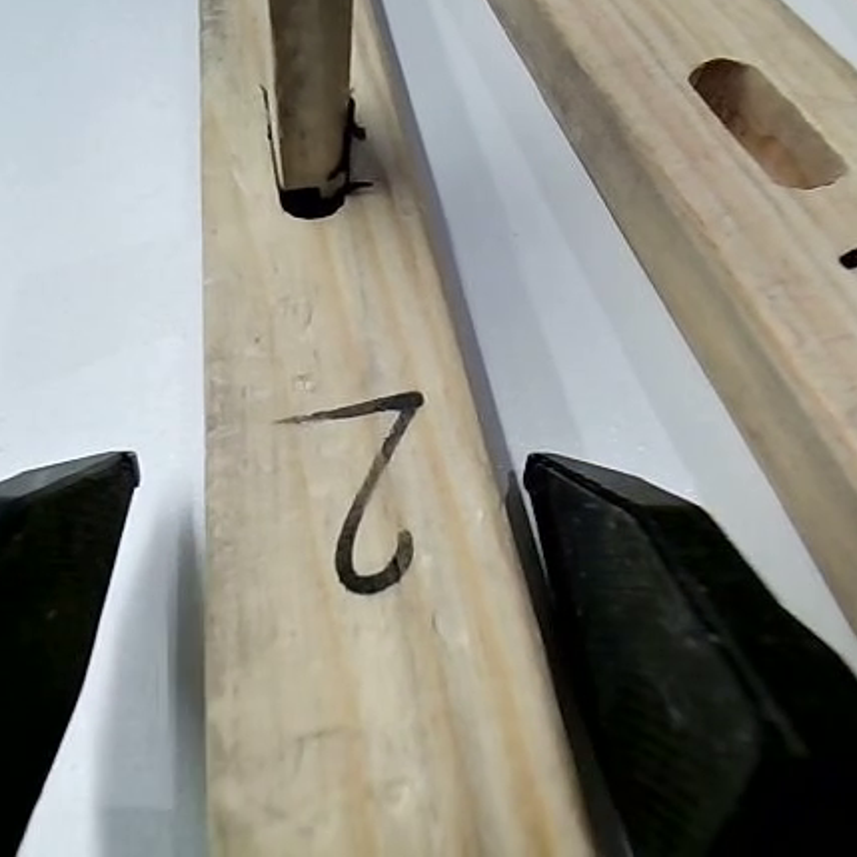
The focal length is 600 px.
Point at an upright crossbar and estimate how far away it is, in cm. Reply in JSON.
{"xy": [308, 0], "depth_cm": 7.9}
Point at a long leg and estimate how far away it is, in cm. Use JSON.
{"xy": [666, 120], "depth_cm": 12.1}
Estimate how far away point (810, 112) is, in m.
0.12
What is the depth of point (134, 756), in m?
0.09
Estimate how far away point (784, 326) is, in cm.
9.5
